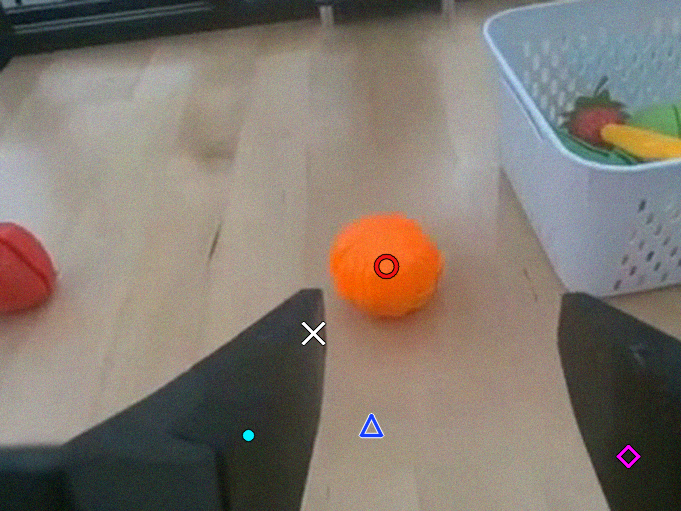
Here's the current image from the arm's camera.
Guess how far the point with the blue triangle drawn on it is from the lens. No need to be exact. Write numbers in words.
ten inches
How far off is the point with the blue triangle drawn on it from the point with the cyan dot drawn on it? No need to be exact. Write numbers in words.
eight inches
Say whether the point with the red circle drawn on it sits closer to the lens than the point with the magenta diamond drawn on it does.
no
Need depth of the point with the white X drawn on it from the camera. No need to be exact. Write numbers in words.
four inches
